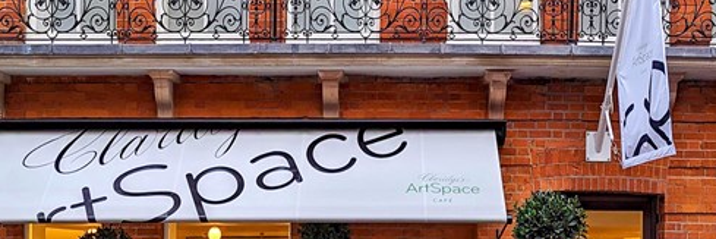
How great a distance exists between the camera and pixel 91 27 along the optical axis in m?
9.01

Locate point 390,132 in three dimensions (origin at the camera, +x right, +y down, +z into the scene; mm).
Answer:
(275, 112, 8982)

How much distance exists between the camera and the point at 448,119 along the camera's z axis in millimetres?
9098

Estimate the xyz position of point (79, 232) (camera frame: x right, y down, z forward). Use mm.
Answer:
(-2480, 1005, 9340)

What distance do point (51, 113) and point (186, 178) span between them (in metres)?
1.52

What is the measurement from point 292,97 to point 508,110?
1.89 m

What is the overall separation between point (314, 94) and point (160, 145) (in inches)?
54.7

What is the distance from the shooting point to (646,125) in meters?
8.18

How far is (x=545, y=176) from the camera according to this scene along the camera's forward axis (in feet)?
29.9

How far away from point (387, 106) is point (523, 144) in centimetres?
123

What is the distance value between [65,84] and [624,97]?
188 inches

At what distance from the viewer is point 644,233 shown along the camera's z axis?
30.8 feet

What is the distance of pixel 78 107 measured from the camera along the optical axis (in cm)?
920

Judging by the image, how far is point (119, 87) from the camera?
362 inches

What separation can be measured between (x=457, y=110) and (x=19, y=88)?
3870 mm

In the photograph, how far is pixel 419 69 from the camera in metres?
8.81

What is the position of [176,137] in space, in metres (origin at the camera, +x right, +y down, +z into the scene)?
(-1.56, 0.15, 8.99)

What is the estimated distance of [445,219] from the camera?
27.0 ft
